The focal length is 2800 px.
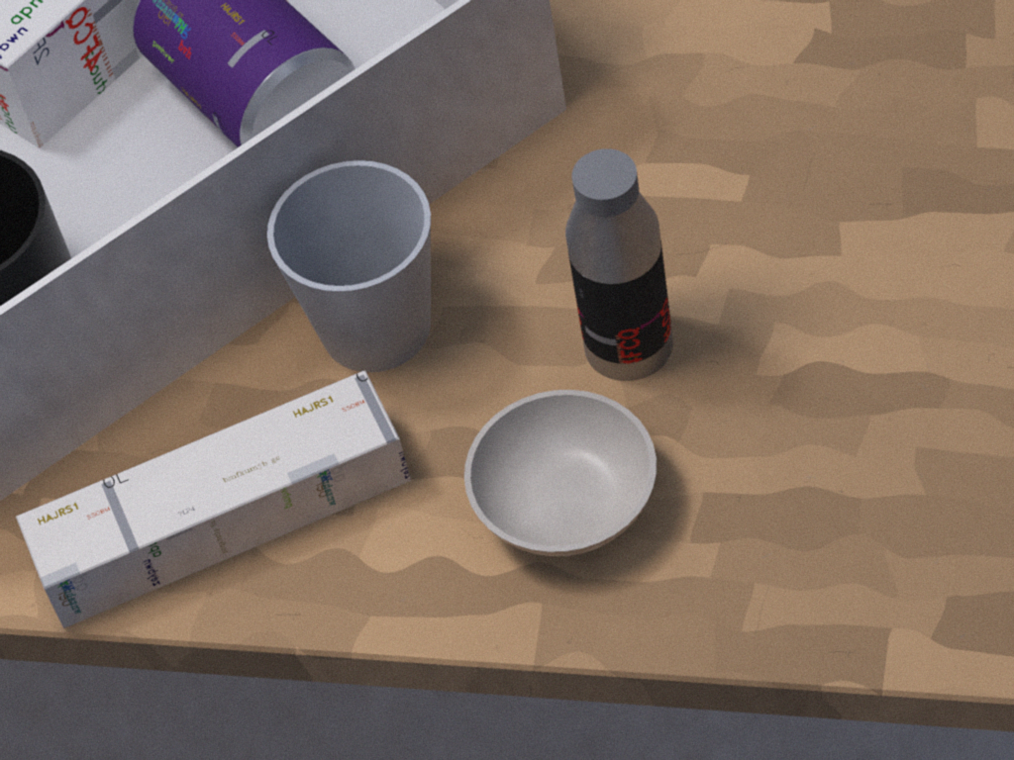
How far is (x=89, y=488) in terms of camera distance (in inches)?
52.57

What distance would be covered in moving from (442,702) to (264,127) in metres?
0.944

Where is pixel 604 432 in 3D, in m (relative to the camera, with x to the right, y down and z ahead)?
(0.047, 0.026, 1.349)

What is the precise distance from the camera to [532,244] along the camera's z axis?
1437 mm

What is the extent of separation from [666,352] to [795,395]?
6.7 cm

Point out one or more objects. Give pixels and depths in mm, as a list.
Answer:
- box (214,499): 1323 mm
- bottle (618,269): 1307 mm

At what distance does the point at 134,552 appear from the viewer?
1.313 meters

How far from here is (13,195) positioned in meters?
1.393

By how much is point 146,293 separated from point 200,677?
102.4 cm

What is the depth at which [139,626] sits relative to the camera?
1333 millimetres

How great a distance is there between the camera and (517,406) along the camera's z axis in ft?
4.414

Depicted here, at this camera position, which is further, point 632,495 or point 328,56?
point 328,56

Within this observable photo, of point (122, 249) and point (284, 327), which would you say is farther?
point (284, 327)

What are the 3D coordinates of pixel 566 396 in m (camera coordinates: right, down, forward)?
(0.029, 0.008, 1.346)

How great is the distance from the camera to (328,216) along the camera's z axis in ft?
4.561

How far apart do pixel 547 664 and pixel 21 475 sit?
28.6cm

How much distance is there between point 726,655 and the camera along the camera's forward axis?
1286 millimetres
